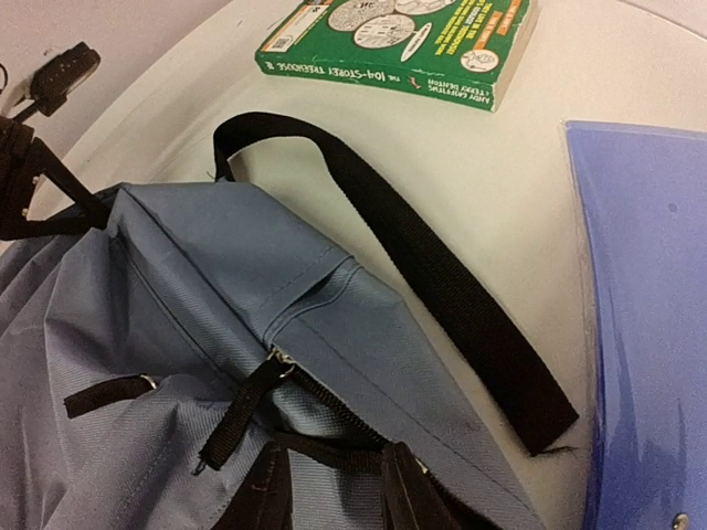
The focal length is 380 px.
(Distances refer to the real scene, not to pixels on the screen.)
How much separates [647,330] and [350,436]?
13.0 cm

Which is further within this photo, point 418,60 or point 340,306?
point 418,60

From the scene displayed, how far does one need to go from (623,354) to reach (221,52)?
423mm

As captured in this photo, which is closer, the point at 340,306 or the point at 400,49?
the point at 340,306

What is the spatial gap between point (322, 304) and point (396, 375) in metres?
0.043

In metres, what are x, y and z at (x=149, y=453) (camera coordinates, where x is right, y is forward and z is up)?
(-0.076, 0.123, -0.073)

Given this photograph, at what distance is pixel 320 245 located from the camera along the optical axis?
16.6 cm

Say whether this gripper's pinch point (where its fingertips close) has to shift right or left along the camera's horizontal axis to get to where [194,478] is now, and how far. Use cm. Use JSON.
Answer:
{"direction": "left", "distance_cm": 6.3}

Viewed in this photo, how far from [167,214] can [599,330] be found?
22.2cm

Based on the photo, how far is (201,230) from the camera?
18.2cm

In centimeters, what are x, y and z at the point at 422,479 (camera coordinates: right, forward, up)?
(1.7, 7.4, -4.7)

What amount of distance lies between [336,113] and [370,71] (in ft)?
0.122

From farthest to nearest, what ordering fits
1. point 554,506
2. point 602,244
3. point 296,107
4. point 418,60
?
point 296,107
point 418,60
point 602,244
point 554,506

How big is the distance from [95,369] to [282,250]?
4.22 inches

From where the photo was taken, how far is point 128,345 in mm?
174

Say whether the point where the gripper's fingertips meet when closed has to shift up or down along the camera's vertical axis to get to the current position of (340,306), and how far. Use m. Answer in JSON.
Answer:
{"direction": "up", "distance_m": 0.034}

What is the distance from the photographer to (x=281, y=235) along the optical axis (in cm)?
17.1

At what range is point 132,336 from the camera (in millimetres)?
178

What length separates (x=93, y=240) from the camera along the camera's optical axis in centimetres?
19.9

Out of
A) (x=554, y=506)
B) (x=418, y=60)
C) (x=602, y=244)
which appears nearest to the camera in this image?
(x=554, y=506)

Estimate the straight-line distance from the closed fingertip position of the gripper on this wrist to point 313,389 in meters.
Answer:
0.044

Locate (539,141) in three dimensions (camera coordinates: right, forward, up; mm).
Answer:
(110, 189, 70)

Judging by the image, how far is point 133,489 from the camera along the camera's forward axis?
0.375 feet

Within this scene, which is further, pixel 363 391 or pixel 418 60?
pixel 418 60

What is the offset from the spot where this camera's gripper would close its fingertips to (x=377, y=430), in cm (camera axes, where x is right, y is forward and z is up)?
(0.8, 2.2, -0.2)

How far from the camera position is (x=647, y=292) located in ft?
0.430

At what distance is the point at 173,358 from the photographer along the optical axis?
0.166 m
